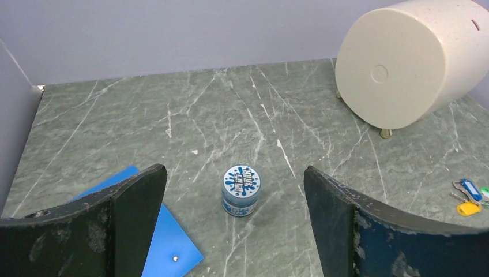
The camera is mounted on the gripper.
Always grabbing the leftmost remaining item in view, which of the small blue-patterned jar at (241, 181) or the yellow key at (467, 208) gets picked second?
the yellow key

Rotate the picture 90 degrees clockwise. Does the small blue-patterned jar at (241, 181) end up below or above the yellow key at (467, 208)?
above

